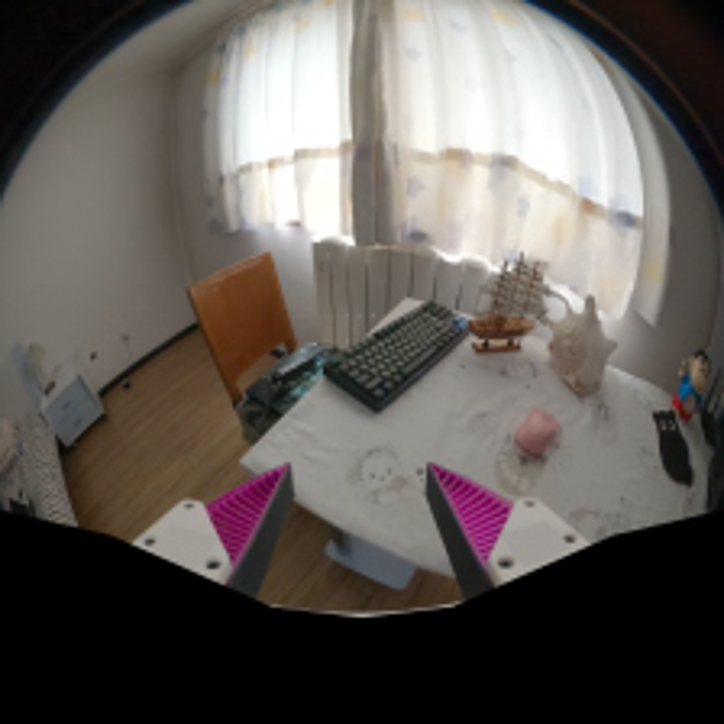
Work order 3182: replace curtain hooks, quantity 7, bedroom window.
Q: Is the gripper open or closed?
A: It's open.
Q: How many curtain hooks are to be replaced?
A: 7 hooks
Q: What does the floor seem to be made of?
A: It looks like wood or wood-effect planks.
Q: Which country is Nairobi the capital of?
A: Kenya
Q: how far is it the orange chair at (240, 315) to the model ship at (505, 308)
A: Close to 0.769 meters.
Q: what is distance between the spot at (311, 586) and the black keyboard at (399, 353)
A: approx 0.969 meters
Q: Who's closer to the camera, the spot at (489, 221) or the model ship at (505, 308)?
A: The model ship at (505, 308), I think.
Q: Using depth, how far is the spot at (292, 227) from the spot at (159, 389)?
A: About 1.391 meters apart.
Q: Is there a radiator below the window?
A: Yes, there is a white radiator below the window.
